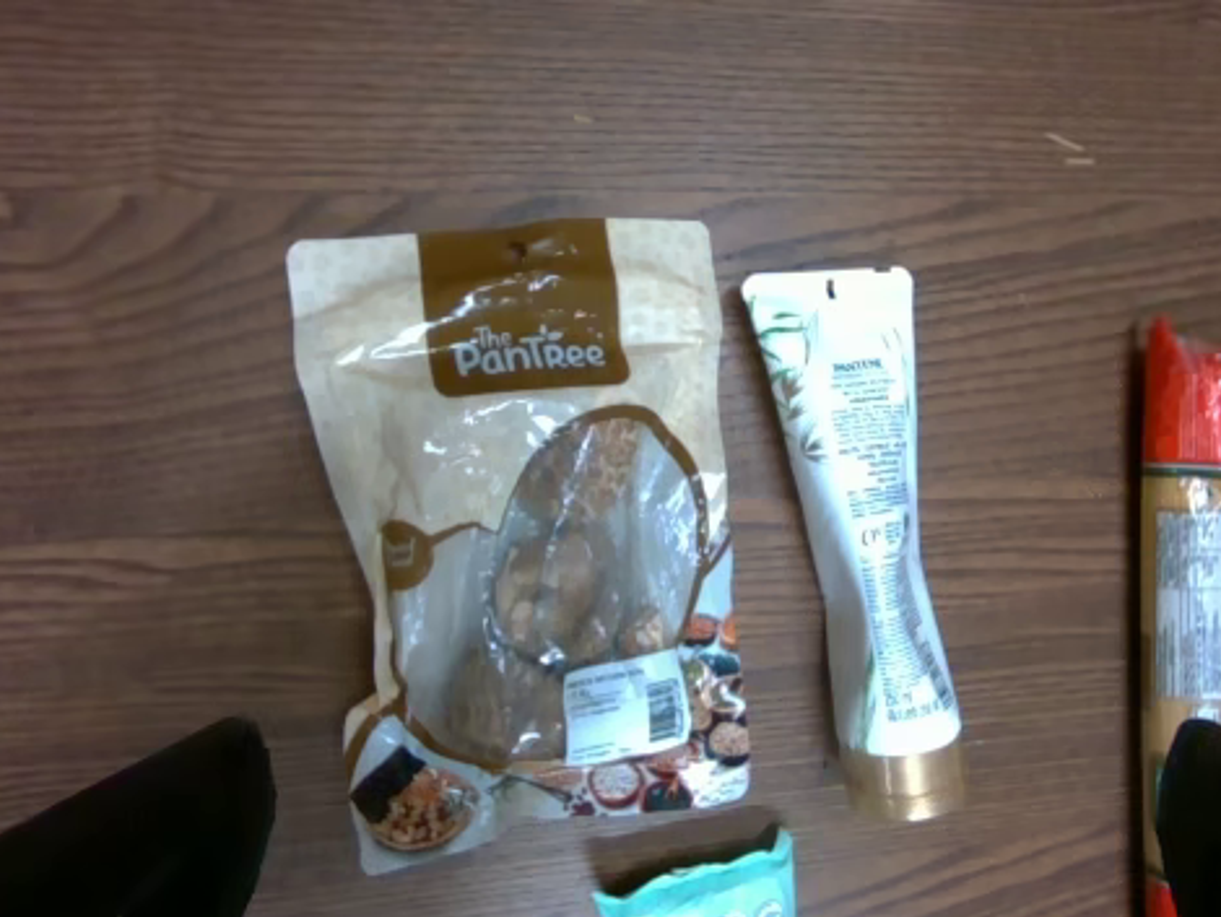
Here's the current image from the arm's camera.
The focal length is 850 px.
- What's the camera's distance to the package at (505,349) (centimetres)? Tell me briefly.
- The package at (505,349) sits 29.6 centimetres from the camera.
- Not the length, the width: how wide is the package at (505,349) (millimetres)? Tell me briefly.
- The real-world width of the package at (505,349) is close to 133 millimetres.
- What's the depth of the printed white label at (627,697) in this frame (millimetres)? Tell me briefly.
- From the viewpoint of this photo, the printed white label at (627,697) is 315 millimetres away.
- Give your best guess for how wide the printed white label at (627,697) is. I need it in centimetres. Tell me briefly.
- For the printed white label at (627,697), the width is 4.6 centimetres.
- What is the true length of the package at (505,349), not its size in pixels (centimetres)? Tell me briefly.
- The estimated length of the package at (505,349) is 21.6 centimetres.
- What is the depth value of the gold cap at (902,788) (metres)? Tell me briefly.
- The range from the camera to the gold cap at (902,788) is 0.311 metres.
